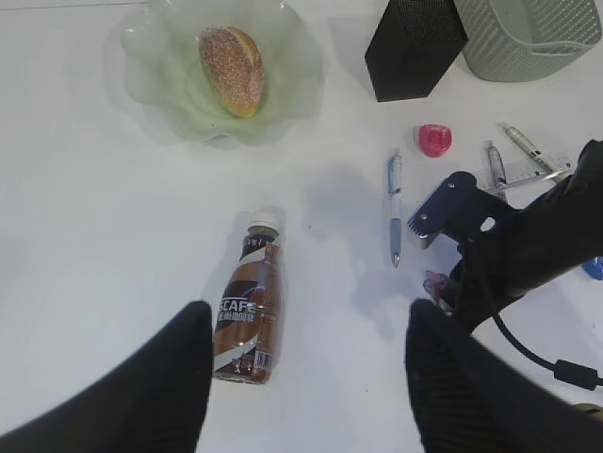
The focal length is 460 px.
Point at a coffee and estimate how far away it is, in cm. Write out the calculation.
Position in the image: (250, 312)
Edges: (241, 382), (264, 210)
Size in the image = sqrt((264 - 241)^2 + (382 - 210)^2) = 174 px
Physical size ≈ 16.8 cm
Distance from the camera = focal length * physical size / size in the image = 460 * 16.8 / 174 = 44.4 cm
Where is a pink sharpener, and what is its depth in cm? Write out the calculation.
Position in the image: (433, 141)
Edges: (418, 141), (450, 141)
Size in the image = 450 - 418 = 32 px
Physical size ≈ 3.8 cm
Distance from the camera = focal length * physical size / size in the image = 460 * 3.8 / 32 = 54.6 cm
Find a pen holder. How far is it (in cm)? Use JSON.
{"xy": [414, 42], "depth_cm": 49.5}
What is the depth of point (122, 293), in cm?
46.0
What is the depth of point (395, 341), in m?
0.493
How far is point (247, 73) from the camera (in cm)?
50.8
